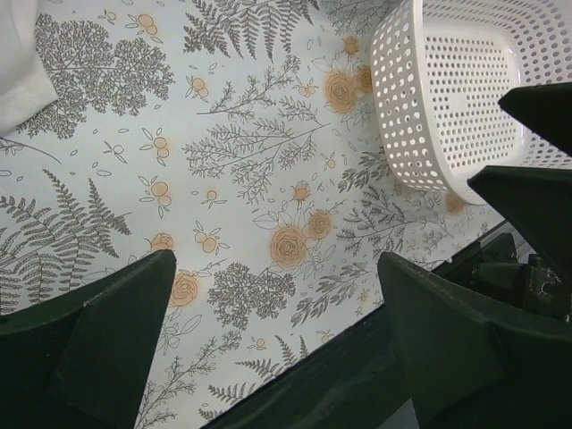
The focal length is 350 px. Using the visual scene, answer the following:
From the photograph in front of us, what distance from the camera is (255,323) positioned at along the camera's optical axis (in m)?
0.315

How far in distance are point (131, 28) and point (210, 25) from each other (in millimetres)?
65

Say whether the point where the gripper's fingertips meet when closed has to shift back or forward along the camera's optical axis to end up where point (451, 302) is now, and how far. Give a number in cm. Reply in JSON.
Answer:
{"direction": "back", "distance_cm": 5.9}

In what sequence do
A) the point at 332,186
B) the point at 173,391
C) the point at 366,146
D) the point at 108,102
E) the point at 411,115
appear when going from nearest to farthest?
the point at 108,102
the point at 173,391
the point at 411,115
the point at 332,186
the point at 366,146

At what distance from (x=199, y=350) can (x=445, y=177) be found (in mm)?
261

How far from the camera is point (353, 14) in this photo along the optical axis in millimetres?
377

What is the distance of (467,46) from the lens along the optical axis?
1.537ft

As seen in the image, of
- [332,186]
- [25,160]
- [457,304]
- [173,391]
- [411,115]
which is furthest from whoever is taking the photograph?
[332,186]

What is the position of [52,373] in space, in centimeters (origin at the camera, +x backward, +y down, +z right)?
(-7.1, 3.2, -4.7)

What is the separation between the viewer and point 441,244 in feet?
1.458

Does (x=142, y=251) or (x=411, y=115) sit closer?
(x=142, y=251)

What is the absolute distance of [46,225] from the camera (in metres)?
0.239

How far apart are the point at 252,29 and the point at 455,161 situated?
30.4cm

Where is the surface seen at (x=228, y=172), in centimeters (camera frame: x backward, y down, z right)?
(-30.5, -4.0, -4.4)

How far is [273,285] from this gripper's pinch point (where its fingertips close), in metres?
0.182

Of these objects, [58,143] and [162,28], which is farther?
[162,28]

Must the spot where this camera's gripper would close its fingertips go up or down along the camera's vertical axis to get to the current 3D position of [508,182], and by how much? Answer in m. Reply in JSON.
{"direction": "up", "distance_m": 0.034}

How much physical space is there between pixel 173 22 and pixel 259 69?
0.081 meters

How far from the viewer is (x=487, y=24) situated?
1.556 feet

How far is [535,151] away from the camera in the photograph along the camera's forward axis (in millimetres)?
514

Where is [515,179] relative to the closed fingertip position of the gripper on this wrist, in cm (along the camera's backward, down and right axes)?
(-0.4, -3.5, 10.6)

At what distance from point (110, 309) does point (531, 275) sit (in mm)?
447

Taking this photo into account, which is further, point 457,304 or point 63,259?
point 63,259

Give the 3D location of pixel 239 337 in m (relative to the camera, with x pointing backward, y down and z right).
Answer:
(-0.308, 0.105, -0.034)

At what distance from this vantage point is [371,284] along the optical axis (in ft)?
1.264

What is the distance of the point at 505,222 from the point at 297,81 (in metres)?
0.396

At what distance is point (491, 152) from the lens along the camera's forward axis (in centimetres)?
49.4
